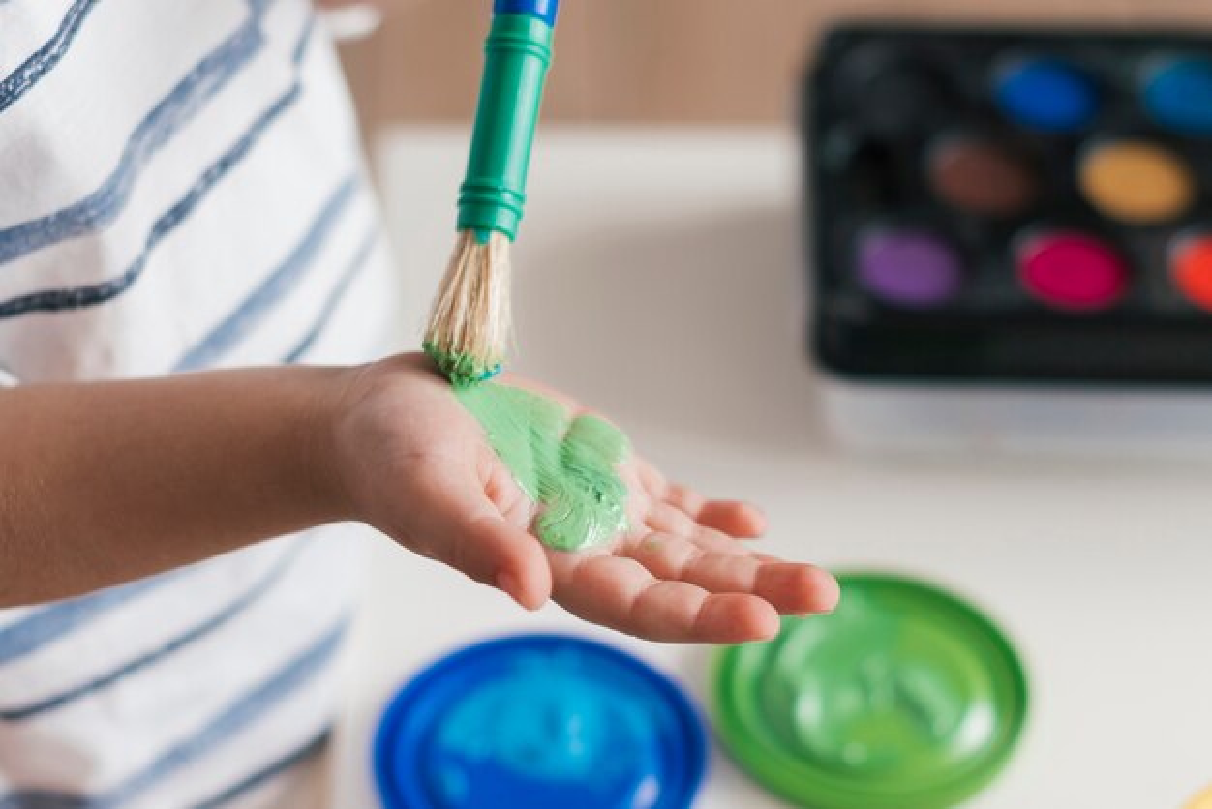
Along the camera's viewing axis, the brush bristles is 22.1 inches out.
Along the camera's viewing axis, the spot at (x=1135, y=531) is 29.3 inches out.
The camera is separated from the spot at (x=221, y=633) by 27.2 inches.
